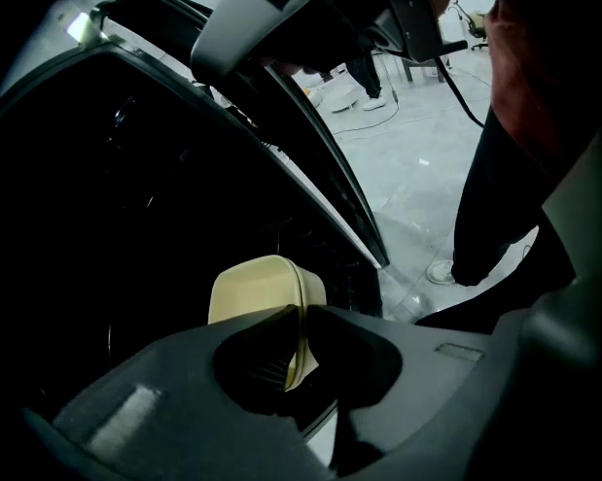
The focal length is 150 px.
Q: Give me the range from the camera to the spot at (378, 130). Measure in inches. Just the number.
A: 39.8
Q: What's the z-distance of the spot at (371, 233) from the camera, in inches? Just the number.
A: 15.2
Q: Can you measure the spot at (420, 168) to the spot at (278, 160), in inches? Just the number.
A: 41.0
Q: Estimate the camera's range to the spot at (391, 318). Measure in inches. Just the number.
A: 24.3
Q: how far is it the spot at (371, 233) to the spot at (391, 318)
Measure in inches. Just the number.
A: 20.9
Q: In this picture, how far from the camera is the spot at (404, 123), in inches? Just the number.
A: 34.6
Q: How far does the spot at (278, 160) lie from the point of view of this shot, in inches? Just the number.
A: 6.8
